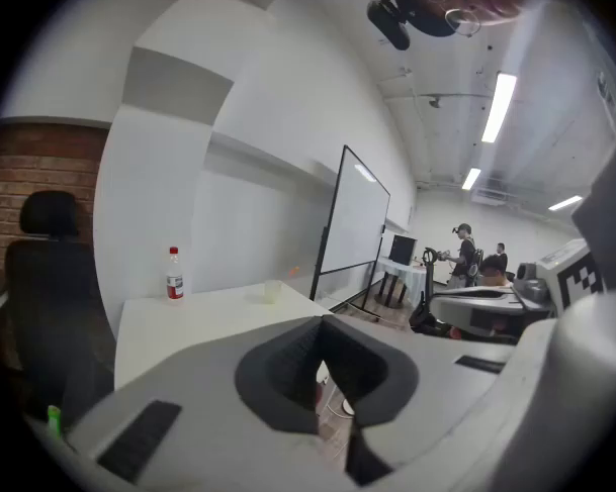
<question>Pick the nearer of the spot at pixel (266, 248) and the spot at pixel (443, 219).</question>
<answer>The spot at pixel (266, 248).</answer>
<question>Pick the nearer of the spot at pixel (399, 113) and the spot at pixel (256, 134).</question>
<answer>The spot at pixel (256, 134).</answer>
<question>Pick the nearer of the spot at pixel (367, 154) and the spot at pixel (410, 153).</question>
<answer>The spot at pixel (367, 154).</answer>
